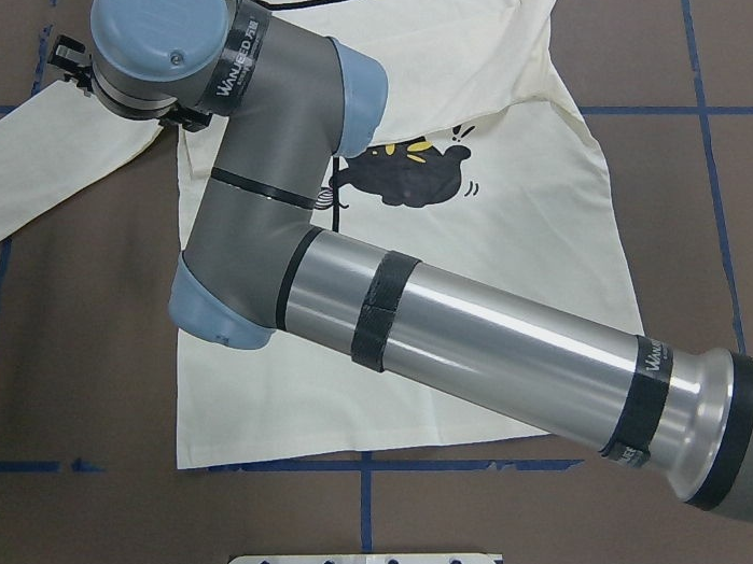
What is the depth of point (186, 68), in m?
0.451
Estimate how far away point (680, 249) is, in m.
0.845
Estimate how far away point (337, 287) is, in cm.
47.1
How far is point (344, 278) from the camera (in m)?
0.476
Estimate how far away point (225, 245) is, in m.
0.491
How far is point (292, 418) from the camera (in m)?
0.767
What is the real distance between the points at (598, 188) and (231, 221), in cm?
50.4
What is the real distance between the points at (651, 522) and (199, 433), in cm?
45.8
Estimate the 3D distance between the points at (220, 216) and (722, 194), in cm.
61.5
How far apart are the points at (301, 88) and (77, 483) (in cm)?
50.6
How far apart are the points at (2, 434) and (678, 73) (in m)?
0.861
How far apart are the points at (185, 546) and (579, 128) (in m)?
0.615
